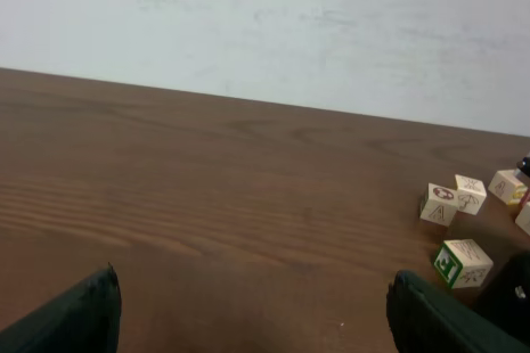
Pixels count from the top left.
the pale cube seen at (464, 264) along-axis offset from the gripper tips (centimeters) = 16.3
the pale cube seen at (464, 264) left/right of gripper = right
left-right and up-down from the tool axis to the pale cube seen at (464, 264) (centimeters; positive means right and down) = [17.2, 14.0]
